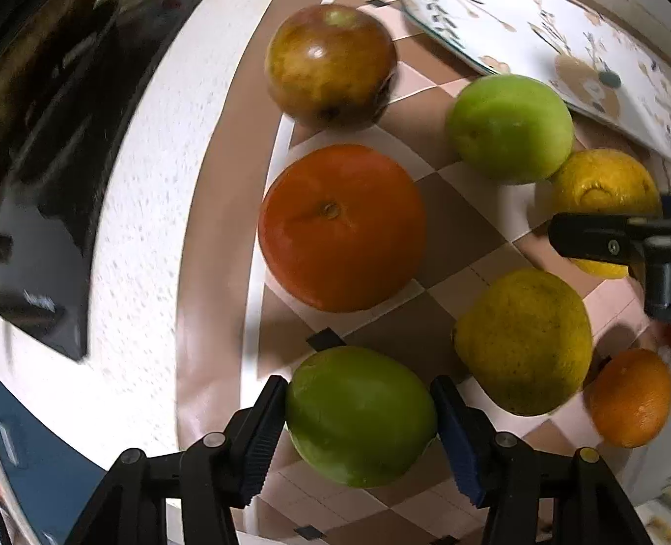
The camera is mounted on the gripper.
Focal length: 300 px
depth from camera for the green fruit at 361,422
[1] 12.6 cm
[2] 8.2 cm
2
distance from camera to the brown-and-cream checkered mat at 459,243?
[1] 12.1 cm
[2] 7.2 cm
1
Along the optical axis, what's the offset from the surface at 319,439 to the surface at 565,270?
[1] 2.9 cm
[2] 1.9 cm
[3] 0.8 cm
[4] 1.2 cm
1
